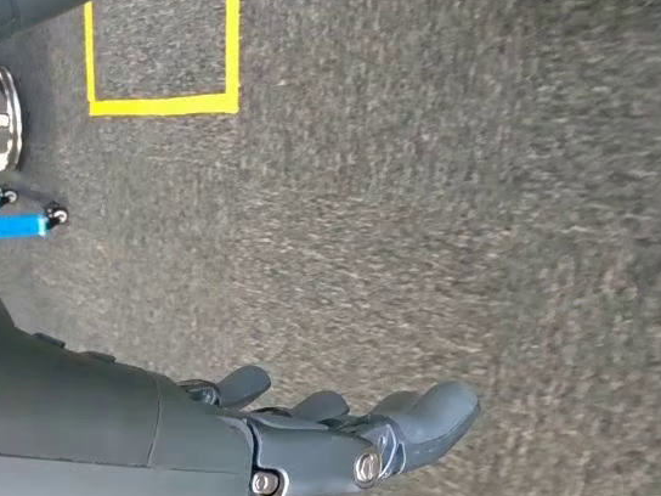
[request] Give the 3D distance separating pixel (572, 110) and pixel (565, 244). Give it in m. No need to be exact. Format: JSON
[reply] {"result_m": 0.11}
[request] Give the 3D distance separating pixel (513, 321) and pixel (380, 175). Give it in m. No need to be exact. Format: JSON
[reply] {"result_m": 0.20}
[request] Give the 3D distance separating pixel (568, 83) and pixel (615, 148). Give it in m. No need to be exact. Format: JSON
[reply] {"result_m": 0.07}
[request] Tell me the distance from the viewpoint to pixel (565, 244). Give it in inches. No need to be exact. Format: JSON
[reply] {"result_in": 18}
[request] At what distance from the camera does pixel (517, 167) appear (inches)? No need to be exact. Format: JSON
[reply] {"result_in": 19}
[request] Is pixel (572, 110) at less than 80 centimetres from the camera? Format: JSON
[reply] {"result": true}
